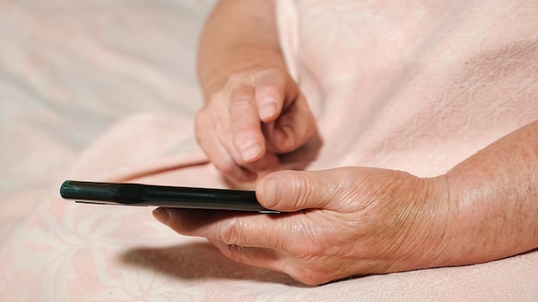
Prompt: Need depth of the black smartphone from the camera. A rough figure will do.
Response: about 54 cm

